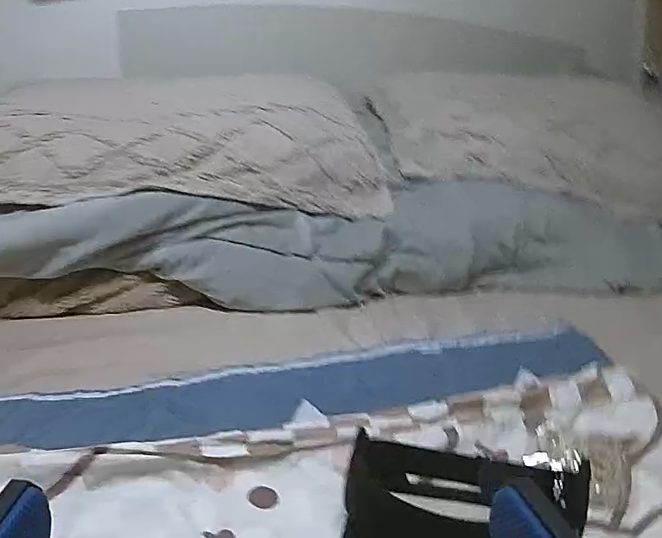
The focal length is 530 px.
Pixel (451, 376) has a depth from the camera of 55.9 centimetres.
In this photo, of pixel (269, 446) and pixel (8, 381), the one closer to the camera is pixel (269, 446).
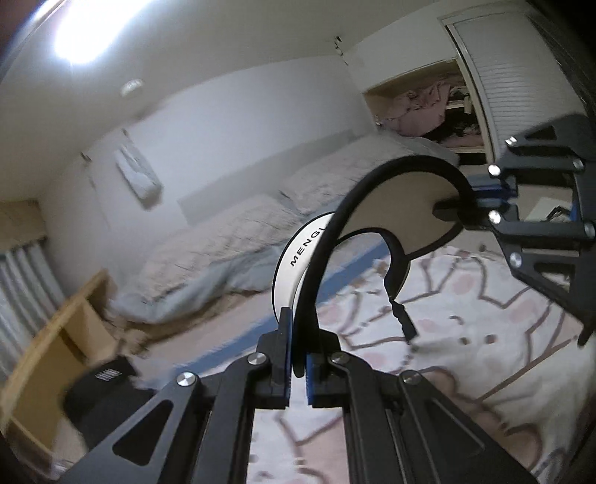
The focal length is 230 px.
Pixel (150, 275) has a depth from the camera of 72.2 centimetres.
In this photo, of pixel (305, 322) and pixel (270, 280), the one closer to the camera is pixel (305, 322).
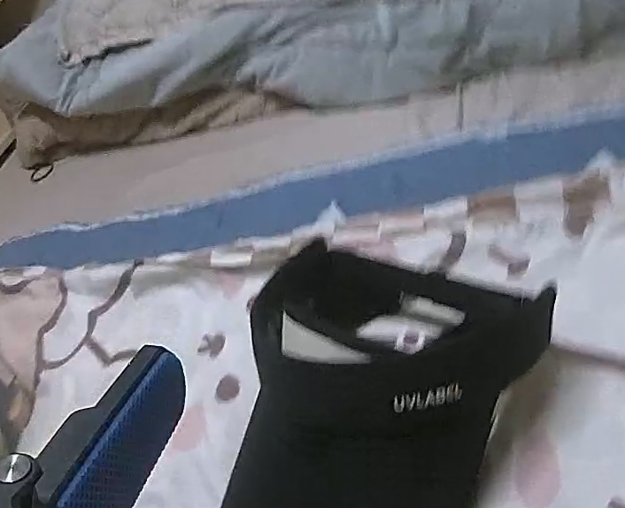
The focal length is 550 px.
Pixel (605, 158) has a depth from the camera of 43.3 centimetres.
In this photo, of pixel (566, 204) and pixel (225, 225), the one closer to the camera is pixel (566, 204).
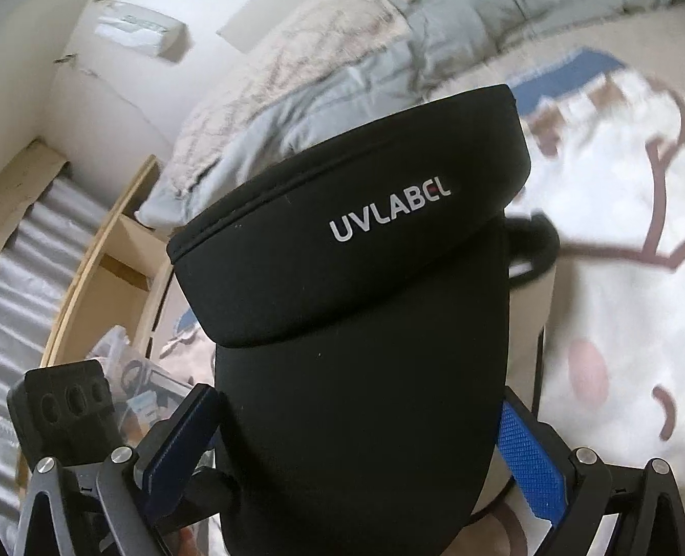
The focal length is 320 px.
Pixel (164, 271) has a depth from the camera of 99.4 centimetres.
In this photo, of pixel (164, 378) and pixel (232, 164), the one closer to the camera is pixel (164, 378).
